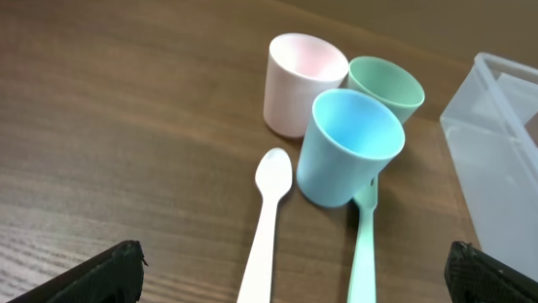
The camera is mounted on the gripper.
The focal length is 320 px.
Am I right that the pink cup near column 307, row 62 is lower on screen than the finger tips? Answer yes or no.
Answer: no
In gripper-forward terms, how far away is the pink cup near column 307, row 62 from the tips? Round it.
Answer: 26 centimetres
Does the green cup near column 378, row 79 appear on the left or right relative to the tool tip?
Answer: right
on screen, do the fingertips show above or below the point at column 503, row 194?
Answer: below
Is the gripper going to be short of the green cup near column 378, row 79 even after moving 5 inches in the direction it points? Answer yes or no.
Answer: yes
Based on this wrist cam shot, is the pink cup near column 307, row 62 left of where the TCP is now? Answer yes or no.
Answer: no
